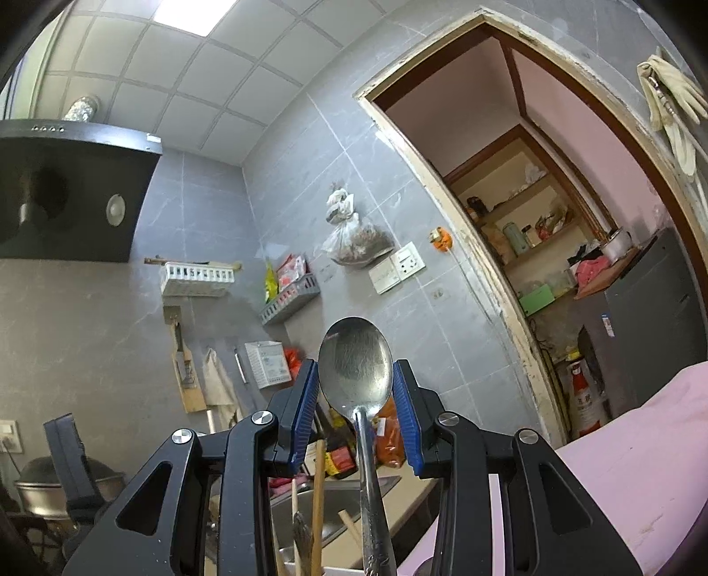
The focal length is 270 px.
1. The point at [490, 215] nearer to the lens than the point at [438, 328]? Reply YES or NO.
NO.
2. Work out how far the point at [304, 85] is from the camera's viewpoint.
Approx. 106.7 cm.
3. Say the depth of the point at [526, 184].
Approx. 156.6 cm.
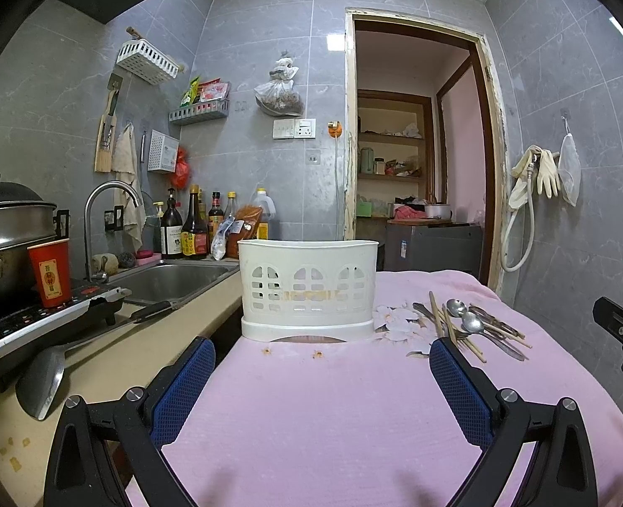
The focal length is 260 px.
4. The point at [445, 169] nearer to the lens than the point at [263, 236]? Reply YES or NO.
NO.
5. Work out how far the point at [416, 418] is from the camera's viewpoint.
Approx. 17.3 cm.
6. Say the depth of the point at [216, 285].
Approx. 55.0 cm.
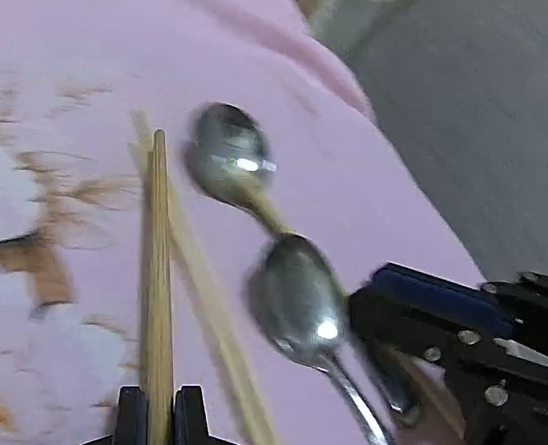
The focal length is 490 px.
7. The point at [230, 239] nearer to the lens than the point at [106, 337]? Reply YES or NO.
NO.
8. Work out how far the point at [142, 250] is from the camera's viewpoint.
Approx. 16.4 cm.
9. Say the depth of the point at [404, 379].
Approx. 17.8 cm.
